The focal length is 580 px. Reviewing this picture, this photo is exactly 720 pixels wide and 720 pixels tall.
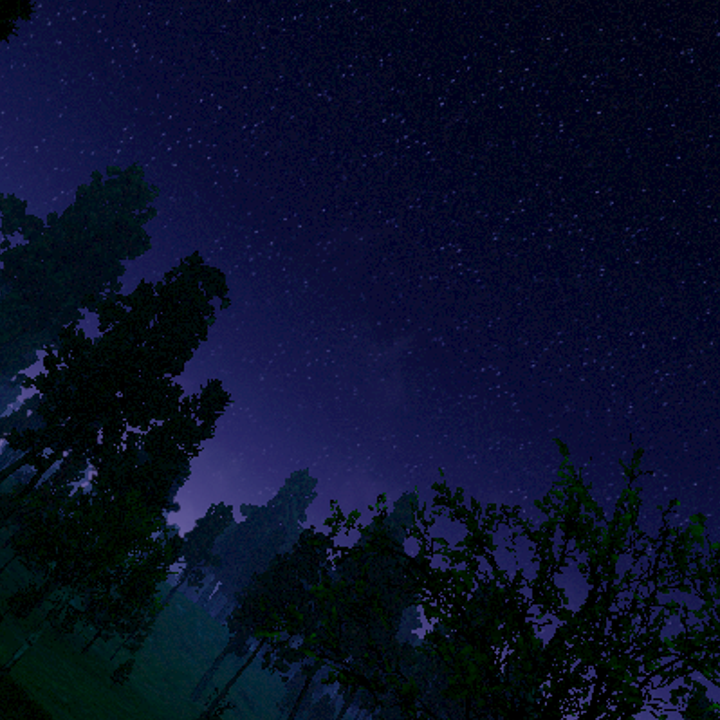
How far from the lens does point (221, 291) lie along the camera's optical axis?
75.3m

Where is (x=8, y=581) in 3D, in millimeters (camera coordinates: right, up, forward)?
(-41533, -26578, 66612)

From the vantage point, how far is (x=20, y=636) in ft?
157

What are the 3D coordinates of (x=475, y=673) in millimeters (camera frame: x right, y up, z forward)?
(2053, -5579, 9557)

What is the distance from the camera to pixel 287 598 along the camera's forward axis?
76.0m

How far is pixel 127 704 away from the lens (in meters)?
57.6

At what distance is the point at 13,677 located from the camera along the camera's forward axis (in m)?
31.6

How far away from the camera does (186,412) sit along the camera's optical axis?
7024cm

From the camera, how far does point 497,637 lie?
12.7 metres

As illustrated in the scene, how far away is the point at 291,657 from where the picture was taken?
72835 mm

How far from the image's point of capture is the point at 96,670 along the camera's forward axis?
61.3 m

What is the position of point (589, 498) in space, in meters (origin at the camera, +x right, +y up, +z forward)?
(6.09, -3.74, 14.79)
